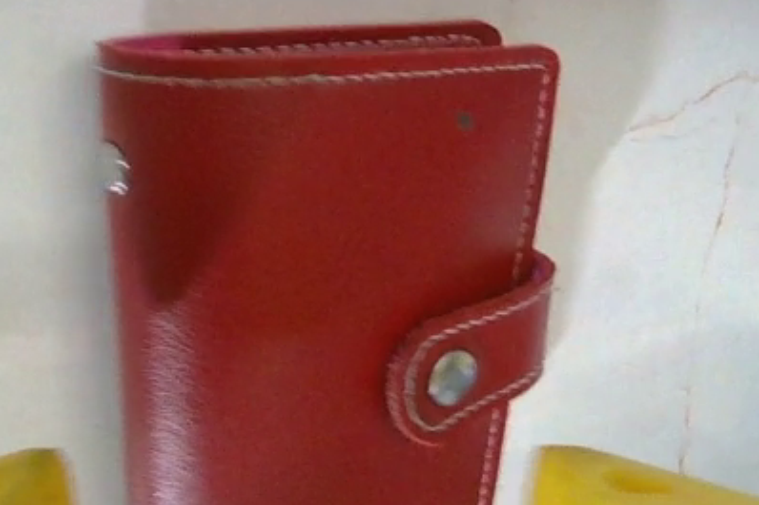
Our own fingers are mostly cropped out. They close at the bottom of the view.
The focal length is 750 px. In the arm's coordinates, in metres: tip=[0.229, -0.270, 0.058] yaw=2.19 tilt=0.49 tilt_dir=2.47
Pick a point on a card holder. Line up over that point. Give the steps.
Card holder: at (315, 343)
Going straight down, the gripper lands at: (240, 411)
Offset right in the picture ≈ 0.012 m
Offset up in the picture ≈ 0.007 m
Picture right, in the arm's axes = (cos(yaw), sin(yaw)) = (cos(2.19), sin(2.19)) = (-0.580, 0.814)
Picture up, in the arm's axes = (-sin(yaw), cos(yaw)) = (-0.814, -0.580)
Move = offset right * picture right + offset up * picture up = 0.012 * (-0.580, 0.814) + 0.007 * (-0.814, -0.580) = (-0.013, 0.006) m
Goal = tip + move = (0.229, -0.270) + (-0.013, 0.006) = (0.216, -0.264) m
Length of the move = sqrt((-0.013)^2 + 0.006^2) = 0.014 m
Lined up before the move (within 0.02 m)? 0.014 < 0.02, so yes
